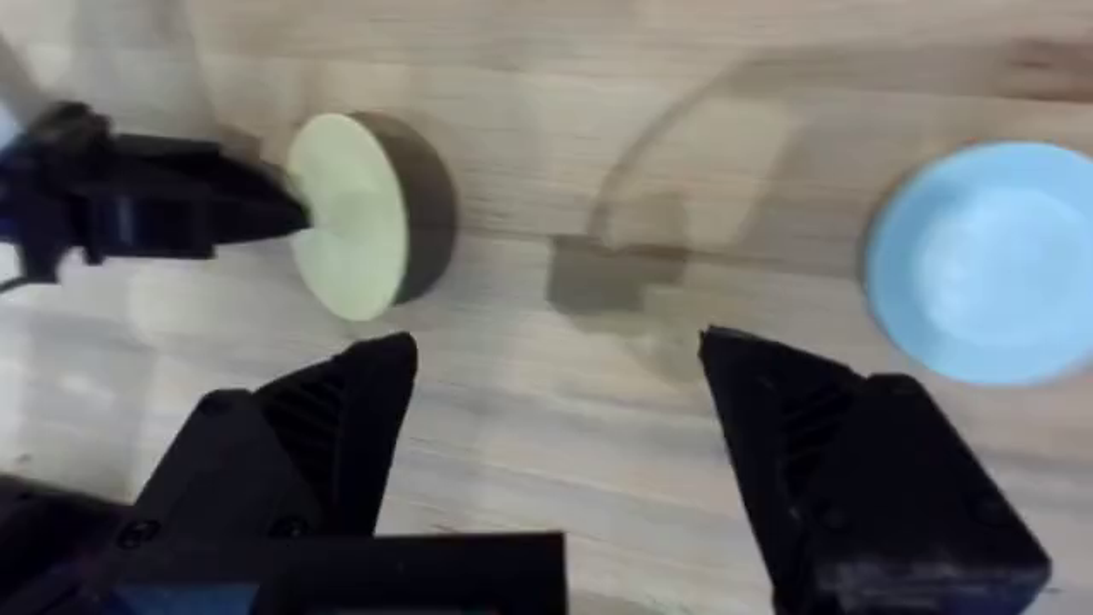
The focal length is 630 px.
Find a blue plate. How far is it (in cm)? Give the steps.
Pixel: (989, 257)
Edge pixels: (976, 146), (976, 383)
Size in the image = 383 − 146 = 237 px
Real size ≈ 11.4 cm
Depth = focal length × real size ÷ size in the image = 630 × 11.4 ÷ 237 = 30.3 cm
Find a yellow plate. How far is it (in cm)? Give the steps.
Pixel: (350, 216)
Edge pixels: (343, 115), (353, 320)
Size in the image = √((353 − 343)² + (320 − 115)²) = 205 px
Real size ≈ 11.4 cm
Depth = focal length × real size ÷ size in the image = 630 × 11.4 ÷ 205 = 35.0 cm
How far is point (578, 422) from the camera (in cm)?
37.3
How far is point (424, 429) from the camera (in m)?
0.40
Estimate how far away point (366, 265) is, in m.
0.35
